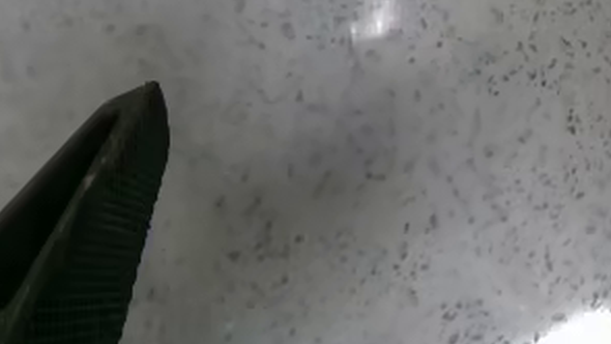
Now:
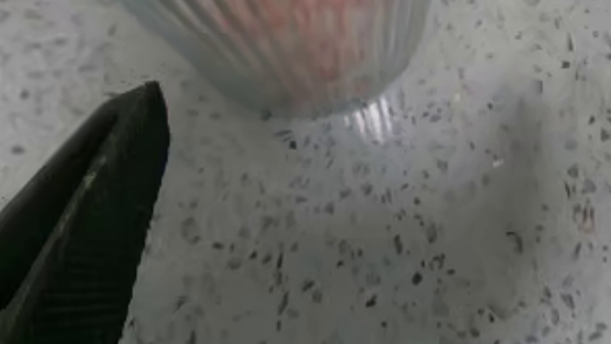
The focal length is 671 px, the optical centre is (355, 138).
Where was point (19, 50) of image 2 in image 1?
out of view
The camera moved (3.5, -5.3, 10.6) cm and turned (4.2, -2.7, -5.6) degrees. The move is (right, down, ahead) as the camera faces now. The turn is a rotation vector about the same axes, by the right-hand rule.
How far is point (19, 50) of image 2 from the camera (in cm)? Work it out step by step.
Match in image 1: out of view, so can't triangulate
Estimated depth ≈ 20.4 cm
